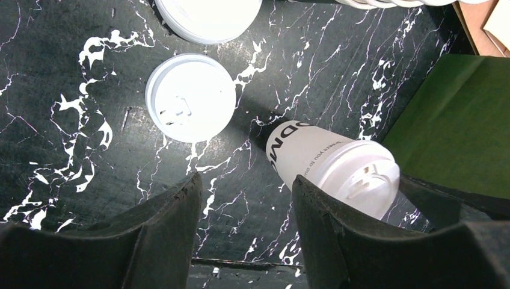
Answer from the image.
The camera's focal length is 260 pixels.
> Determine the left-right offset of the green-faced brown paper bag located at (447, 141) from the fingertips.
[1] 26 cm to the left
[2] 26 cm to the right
2
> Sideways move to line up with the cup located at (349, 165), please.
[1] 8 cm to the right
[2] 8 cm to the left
1
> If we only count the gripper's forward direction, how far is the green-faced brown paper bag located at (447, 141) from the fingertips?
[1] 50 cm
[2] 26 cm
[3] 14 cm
3
